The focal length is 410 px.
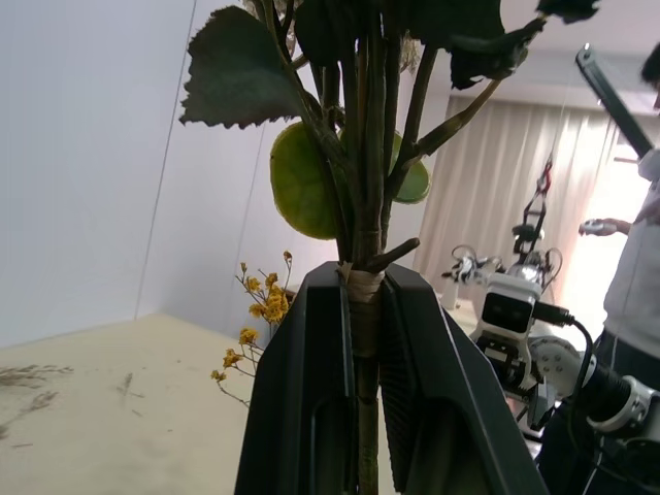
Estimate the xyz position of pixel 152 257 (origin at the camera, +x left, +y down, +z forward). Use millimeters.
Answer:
(386, 20, 903)

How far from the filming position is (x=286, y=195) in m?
0.107

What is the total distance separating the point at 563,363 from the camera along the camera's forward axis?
0.401 metres

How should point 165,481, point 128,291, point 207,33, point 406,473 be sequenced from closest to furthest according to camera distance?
point 406,473, point 207,33, point 165,481, point 128,291

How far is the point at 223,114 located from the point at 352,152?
0.125ft

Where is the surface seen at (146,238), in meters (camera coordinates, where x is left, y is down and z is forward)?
(0.387, -0.020, 0.879)

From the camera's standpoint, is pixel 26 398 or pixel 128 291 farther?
pixel 128 291

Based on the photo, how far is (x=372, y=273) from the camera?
0.088m

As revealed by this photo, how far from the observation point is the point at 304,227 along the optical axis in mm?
108

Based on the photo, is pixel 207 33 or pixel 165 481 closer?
pixel 207 33

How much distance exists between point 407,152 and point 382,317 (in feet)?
0.119

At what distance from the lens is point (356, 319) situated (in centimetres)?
8.5

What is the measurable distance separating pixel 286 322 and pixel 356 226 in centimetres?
3.0

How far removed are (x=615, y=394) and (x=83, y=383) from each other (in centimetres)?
66.2

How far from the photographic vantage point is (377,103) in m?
0.084

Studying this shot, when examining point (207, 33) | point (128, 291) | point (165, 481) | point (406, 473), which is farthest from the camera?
point (128, 291)

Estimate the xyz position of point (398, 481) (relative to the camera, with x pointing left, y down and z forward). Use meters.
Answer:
(-0.013, 0.042, 0.072)

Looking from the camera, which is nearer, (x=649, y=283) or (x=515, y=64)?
(x=515, y=64)

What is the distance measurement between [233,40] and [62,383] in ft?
2.079

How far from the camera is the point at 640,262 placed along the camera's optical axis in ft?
3.138

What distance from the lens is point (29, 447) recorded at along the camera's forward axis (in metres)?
0.430

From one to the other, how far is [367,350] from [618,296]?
115.4cm

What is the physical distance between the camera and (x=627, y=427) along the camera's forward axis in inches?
15.51
